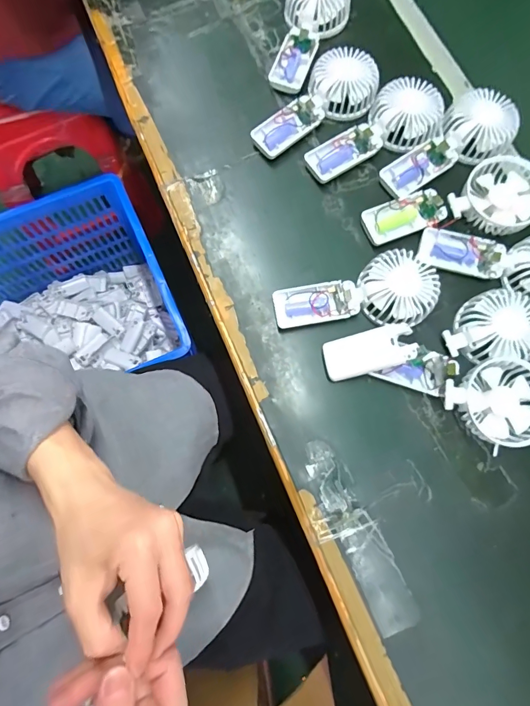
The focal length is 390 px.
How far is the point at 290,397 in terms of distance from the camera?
43.6 cm

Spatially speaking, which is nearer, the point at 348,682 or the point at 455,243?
the point at 455,243

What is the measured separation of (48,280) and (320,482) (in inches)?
37.63

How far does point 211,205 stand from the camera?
49.6 centimetres

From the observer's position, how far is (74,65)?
70.4 centimetres

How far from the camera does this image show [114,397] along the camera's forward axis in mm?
507

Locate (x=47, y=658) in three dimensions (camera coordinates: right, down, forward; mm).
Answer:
(-182, 256, 311)

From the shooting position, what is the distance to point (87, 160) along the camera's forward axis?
1271 millimetres

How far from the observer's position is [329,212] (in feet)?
1.600

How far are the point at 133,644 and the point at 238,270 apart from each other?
0.374 m

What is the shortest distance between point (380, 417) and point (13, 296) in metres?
1.020

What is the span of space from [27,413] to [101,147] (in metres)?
0.816

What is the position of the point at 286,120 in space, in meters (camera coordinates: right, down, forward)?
(0.027, -0.297, 0.503)

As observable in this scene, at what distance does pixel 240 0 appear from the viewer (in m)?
0.570

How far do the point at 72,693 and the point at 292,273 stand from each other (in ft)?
1.373

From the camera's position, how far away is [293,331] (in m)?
0.456

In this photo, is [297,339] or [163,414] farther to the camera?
[163,414]

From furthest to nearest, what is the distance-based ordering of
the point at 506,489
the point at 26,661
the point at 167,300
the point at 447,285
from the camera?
the point at 167,300 → the point at 447,285 → the point at 506,489 → the point at 26,661

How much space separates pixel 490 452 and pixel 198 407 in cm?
36.3

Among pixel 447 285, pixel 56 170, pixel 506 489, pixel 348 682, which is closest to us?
pixel 506 489

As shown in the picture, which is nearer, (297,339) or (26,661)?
(26,661)

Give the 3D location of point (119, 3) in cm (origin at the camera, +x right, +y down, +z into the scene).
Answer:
(-21.9, -52.4, 58.8)

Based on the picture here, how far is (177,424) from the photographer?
52.4 centimetres
